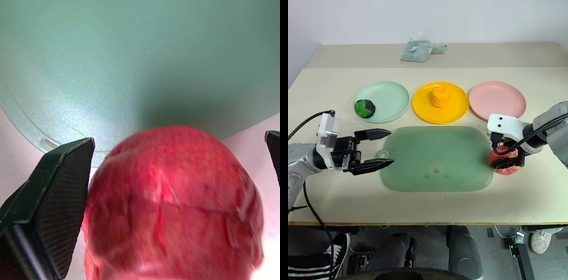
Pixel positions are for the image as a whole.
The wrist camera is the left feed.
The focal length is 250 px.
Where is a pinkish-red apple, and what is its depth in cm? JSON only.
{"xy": [171, 204], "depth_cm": 7.4}
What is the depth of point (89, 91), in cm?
13.1
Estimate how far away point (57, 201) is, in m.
0.066
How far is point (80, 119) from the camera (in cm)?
13.3
